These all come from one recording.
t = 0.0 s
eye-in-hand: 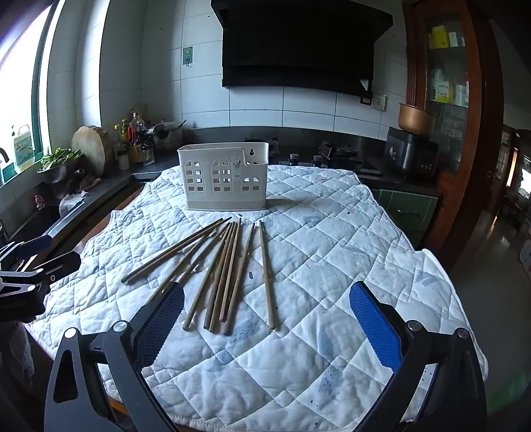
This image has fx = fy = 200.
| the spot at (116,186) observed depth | 70.4 cm |
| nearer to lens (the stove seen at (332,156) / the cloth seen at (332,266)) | the cloth |
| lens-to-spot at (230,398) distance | 14.7 cm |
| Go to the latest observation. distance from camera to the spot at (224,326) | 22.0 cm |
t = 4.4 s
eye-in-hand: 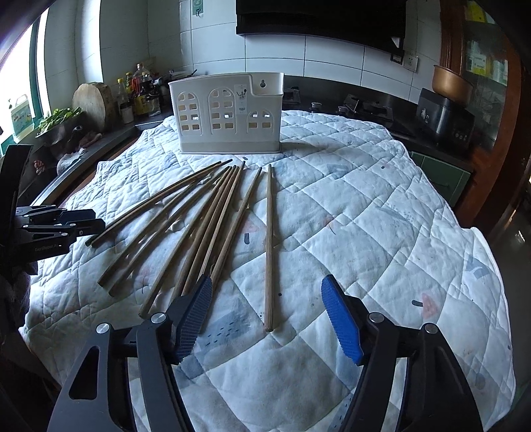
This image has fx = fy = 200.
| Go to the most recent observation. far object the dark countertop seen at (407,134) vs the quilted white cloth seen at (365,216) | the dark countertop |
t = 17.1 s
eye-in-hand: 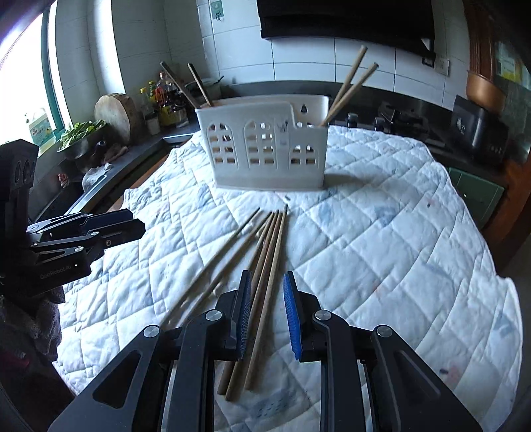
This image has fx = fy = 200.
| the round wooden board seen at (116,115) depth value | 62.0 cm |
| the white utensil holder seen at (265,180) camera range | 31.7 cm |
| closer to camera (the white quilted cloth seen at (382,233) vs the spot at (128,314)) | the spot at (128,314) |
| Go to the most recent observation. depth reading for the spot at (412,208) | 26.9 cm |
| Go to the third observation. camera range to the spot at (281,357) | 15.5 cm |
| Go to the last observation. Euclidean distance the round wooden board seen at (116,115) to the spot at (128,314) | 87.7 cm |
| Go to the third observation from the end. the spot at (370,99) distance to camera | 98.0 cm |
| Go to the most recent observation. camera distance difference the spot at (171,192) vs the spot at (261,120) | 11.6 cm |
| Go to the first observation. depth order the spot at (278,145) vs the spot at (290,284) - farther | the spot at (278,145) |
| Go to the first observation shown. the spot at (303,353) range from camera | 19.3 cm |
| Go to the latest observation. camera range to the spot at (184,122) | 80.7 cm |
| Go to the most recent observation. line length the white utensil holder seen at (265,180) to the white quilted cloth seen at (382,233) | 19.1 cm |
